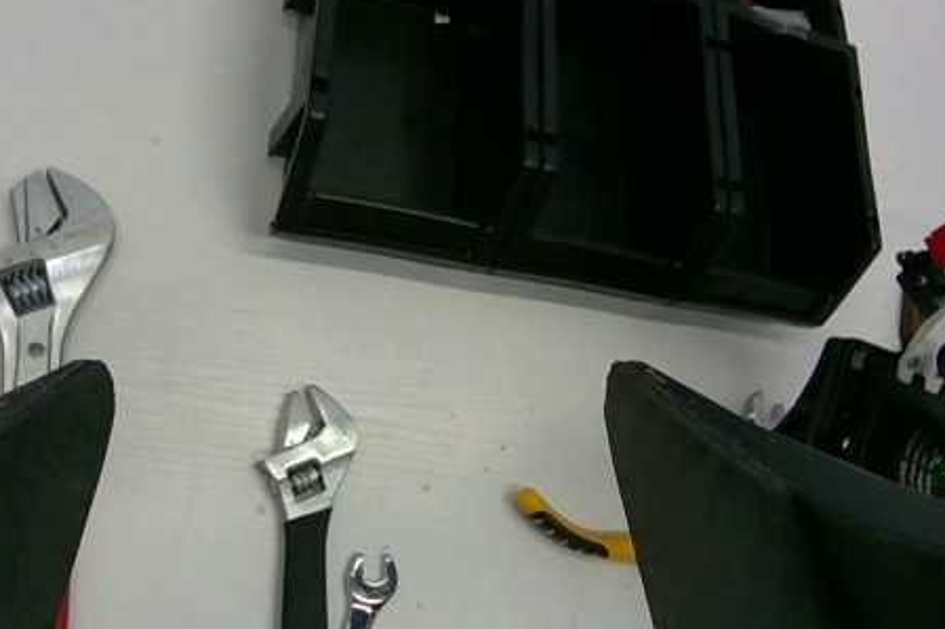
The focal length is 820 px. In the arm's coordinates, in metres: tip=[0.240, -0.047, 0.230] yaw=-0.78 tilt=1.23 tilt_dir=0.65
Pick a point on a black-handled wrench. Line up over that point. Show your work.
Black-handled wrench: pixel (299, 569)
Where the gripper would land: (170, 482)
Offset right in the picture ≈ 0.059 m
Offset up in the picture ≈ -0.037 m
Picture right, in the arm's axes = (cos(yaw), sin(yaw)) = (cos(-0.78), sin(-0.78)) = (0.711, -0.703)
Picture up, in the arm's axes = (-sin(yaw), cos(yaw)) = (0.703, 0.711)
Move = offset right * picture right + offset up * picture up = 0.059 * (0.711, -0.703) + (-0.037) * (0.703, 0.711) = (0.016, -0.068) m
Target = tip + move = (0.240, -0.047) + (0.016, -0.068) = (0.256, -0.115) m
Length of the move = sqrt(0.016^2 + (-0.068)^2) = 0.070 m
Already lined up (within 0.02 m)? 0.070 >= 0.02, so no
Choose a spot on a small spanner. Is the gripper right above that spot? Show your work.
Small spanner: pixel (356, 623)
Where the gripper would land: (170, 482)
Offset right in the picture ≈ 0.089 m
Offset up in the picture ≈ -0.061 m
Picture right, in the arm's axes = (cos(yaw), sin(yaw)) = (cos(-0.78), sin(-0.78)) = (0.711, -0.703)
Picture up, in the arm's axes = (-sin(yaw), cos(yaw)) = (0.703, 0.711)
Move = offset right * picture right + offset up * picture up = 0.089 * (0.711, -0.703) + (-0.061) * (0.703, 0.711) = (0.020, -0.106) m
Target = tip + move = (0.240, -0.047) + (0.020, -0.106) = (0.260, -0.153) m
Length of the move = sqrt(0.020^2 + (-0.106)^2) = 0.108 m
Lined up (within 0.02 m)? 0.108 >= 0.02, so no
